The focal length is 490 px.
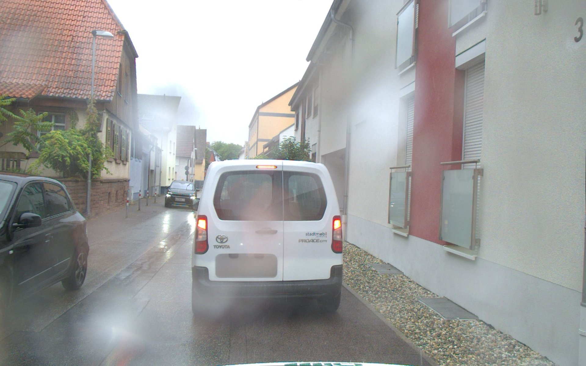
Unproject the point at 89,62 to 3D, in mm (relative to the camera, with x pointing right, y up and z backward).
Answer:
(-8388, 4511, -19824)

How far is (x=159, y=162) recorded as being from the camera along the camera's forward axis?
49646 millimetres

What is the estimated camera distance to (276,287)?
5.37 metres

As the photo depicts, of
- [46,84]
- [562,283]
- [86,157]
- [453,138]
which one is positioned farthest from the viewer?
[46,84]

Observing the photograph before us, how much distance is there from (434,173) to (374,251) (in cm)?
380

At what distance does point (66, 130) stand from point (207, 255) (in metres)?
15.6

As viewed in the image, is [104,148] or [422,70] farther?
[104,148]

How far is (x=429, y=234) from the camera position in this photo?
303 inches

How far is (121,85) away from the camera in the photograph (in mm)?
22752

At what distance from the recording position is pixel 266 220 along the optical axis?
18.0ft

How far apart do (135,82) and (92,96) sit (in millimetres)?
7796

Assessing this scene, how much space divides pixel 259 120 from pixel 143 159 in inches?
674

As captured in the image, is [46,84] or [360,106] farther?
[46,84]

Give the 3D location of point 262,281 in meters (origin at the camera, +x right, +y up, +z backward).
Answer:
(-0.38, -1.05, -5.33)

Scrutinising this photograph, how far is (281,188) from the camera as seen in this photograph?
5500 millimetres

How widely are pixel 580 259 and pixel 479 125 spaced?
2.63 metres

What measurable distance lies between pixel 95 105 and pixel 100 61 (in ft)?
8.00

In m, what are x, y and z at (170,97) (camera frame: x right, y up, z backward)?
(-15.31, 9.49, -59.33)

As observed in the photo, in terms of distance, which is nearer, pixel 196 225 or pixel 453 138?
pixel 196 225

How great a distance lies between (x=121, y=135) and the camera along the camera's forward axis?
23.8 metres

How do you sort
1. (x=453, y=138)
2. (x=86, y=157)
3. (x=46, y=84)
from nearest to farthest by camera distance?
(x=453, y=138) → (x=86, y=157) → (x=46, y=84)

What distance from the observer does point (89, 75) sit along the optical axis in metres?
19.3

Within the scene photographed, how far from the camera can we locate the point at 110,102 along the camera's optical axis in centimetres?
1865
